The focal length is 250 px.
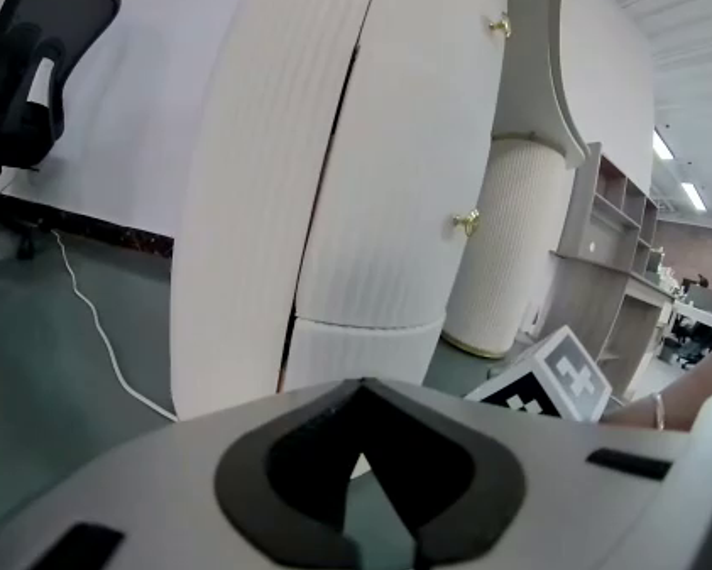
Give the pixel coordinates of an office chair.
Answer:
[34, 31]

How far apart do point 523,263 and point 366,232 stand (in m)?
0.742

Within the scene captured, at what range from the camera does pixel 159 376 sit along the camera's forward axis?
38.1cm

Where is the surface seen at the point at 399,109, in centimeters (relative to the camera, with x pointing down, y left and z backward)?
(-13.3, -3.4, -16.4)

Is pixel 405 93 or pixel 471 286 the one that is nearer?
pixel 405 93

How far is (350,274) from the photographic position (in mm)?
201

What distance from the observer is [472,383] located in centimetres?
63.8

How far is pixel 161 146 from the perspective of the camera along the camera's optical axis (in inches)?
29.13

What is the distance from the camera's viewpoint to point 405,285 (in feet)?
0.727

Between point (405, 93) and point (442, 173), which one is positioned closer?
point (405, 93)

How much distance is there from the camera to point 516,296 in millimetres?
748

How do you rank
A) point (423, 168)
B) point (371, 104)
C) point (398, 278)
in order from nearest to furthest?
point (371, 104), point (423, 168), point (398, 278)

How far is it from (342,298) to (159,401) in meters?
0.371

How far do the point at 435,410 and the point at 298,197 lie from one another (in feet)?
0.529

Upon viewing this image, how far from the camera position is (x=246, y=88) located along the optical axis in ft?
0.539

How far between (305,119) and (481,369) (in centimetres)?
78.7

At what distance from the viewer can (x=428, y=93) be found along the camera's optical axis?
166mm

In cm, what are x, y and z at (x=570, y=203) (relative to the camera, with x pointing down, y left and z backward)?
(-39.2, -110.3, -103.2)
